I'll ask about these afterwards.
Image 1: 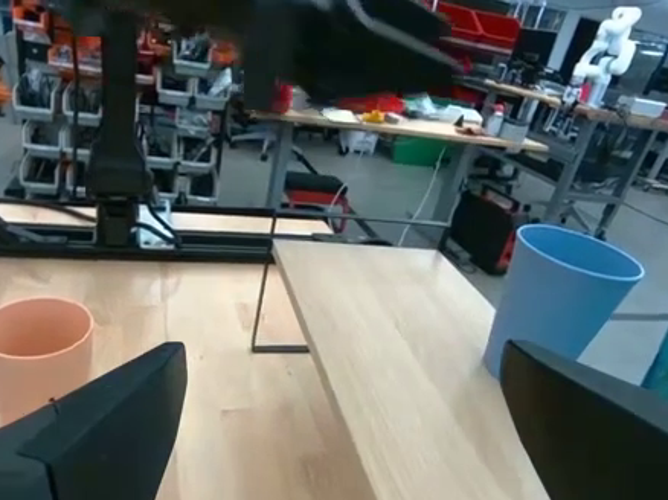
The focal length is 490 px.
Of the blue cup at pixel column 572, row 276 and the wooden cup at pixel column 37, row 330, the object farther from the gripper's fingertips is the wooden cup.
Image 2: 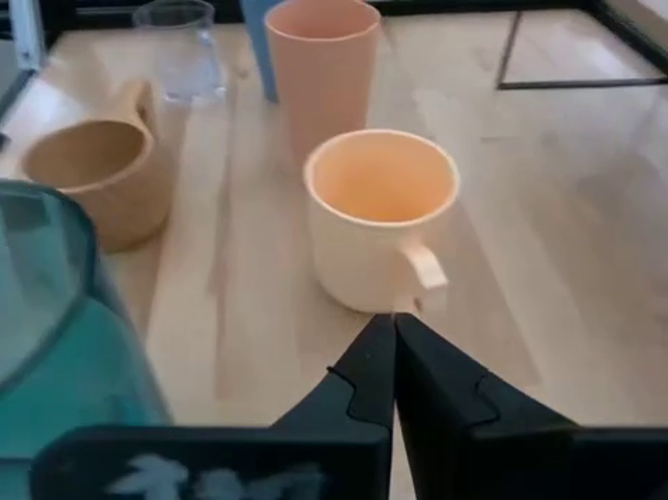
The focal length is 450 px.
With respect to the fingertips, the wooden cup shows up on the left side of the frame.
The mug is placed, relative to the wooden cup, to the right in this shot.
